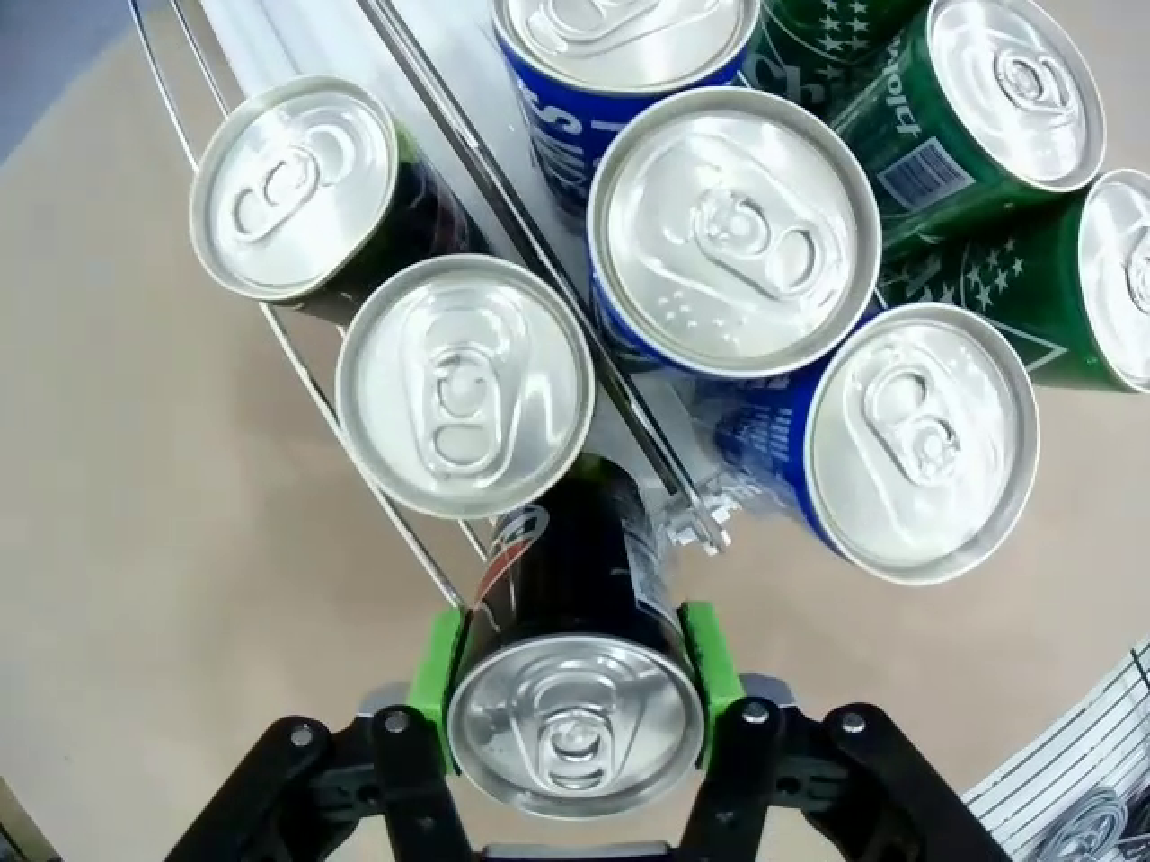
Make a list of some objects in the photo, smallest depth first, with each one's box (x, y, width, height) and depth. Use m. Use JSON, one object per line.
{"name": "green soda can", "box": [832, 0, 273, 260], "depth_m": 0.100}
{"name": "blue soda can", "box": [588, 86, 292, 293], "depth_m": 0.104}
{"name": "blue soda can", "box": [492, 0, 268, 216], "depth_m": 0.105}
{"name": "green soda can", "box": [880, 169, 270, 224], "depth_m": 0.106}
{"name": "blue soda can", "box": [694, 303, 346, 282], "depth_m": 0.106}
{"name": "green soda can", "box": [744, 0, 180, 119], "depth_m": 0.151}
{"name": "metal wire rack", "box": [128, 0, 612, 605], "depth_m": 0.241}

